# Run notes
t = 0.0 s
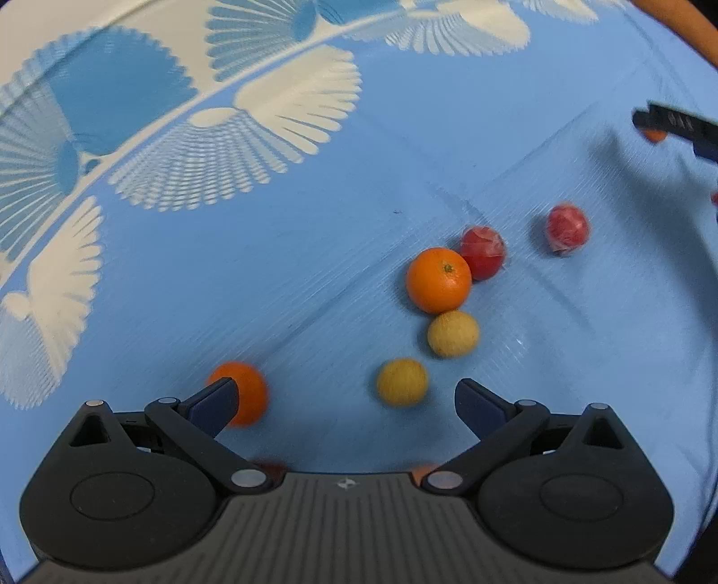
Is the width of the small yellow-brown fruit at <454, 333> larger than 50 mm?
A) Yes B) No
B
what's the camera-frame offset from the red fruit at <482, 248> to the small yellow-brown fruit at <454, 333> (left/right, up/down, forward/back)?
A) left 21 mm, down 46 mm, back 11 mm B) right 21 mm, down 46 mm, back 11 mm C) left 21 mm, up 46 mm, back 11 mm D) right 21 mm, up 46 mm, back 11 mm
A
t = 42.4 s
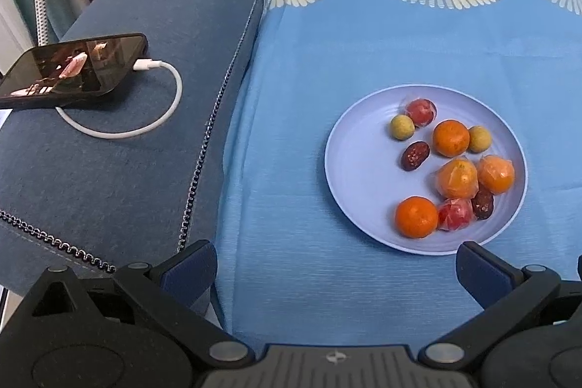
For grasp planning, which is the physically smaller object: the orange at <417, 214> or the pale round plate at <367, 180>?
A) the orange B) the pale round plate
A
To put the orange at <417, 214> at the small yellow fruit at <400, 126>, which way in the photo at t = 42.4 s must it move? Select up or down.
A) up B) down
A
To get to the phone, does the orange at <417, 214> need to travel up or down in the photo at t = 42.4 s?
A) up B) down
A
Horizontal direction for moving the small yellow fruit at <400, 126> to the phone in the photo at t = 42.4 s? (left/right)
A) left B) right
A
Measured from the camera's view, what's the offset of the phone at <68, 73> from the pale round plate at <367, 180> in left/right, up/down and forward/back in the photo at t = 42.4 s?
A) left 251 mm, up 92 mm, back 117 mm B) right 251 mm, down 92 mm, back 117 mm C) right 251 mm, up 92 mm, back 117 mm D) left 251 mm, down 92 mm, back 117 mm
A
